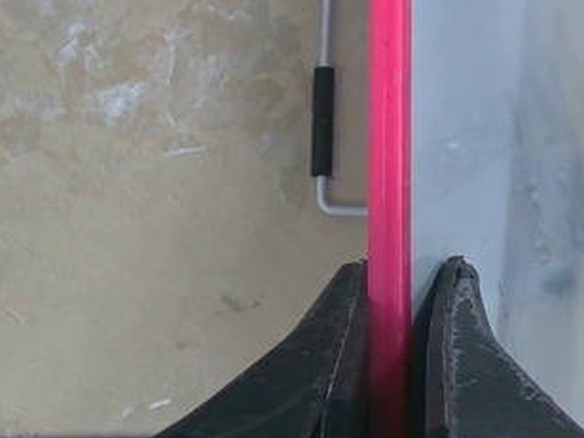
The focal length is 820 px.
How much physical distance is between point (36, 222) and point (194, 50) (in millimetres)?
104

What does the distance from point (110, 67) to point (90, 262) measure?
0.294 feet

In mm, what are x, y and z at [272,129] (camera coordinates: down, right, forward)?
(-43, -8, 396)

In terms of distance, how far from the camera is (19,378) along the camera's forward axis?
15.19 inches

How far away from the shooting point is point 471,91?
158 mm

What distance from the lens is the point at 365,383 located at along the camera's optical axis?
0.115 meters

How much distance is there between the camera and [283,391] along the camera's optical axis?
9.3 cm

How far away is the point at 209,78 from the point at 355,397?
12.01 inches

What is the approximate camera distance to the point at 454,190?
14.5 cm

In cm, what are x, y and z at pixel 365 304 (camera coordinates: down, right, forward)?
(1.3, 1.1, 12.4)

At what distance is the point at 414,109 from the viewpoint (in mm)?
127

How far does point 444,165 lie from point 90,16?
0.294 meters

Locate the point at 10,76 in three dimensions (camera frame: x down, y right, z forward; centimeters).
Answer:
(-6.5, -12.4, 39.3)

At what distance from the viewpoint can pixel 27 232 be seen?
38.9 cm

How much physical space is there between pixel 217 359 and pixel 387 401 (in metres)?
0.280

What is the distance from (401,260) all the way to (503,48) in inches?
3.36

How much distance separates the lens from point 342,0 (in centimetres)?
40.0

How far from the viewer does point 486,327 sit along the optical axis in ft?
0.369
